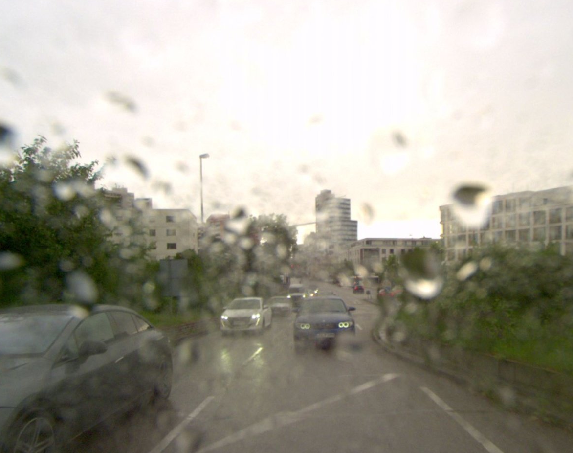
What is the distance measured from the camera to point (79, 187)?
13102mm

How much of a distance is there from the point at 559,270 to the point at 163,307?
717 inches

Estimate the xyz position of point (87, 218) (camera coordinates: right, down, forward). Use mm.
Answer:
(-6315, -149, 14823)

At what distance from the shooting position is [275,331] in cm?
1832

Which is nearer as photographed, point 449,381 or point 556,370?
point 556,370

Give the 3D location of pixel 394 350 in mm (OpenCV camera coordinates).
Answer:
(2661, 3005, 10372)

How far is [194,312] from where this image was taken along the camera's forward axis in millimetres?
22369

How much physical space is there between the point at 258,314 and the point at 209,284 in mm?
8750

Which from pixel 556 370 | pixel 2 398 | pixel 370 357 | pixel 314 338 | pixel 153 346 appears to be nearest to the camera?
pixel 2 398

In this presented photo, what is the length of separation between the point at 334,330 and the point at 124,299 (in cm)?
842

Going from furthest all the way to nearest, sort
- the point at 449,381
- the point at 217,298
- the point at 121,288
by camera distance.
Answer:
the point at 217,298 > the point at 121,288 > the point at 449,381

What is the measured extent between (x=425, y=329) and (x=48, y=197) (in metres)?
10.1

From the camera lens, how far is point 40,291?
1316 cm

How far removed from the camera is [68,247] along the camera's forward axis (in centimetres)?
1263

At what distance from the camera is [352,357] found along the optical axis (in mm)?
10616

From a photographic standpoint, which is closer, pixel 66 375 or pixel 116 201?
pixel 66 375

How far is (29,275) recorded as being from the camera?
1110cm

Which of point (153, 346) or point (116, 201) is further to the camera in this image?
point (116, 201)

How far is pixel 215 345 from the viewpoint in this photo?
14417 mm

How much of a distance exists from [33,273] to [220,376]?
6.75 metres

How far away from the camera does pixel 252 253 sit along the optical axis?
47.4 meters

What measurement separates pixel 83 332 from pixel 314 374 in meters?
4.94

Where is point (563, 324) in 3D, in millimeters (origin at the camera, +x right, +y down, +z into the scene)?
(5253, 1833, 7941)
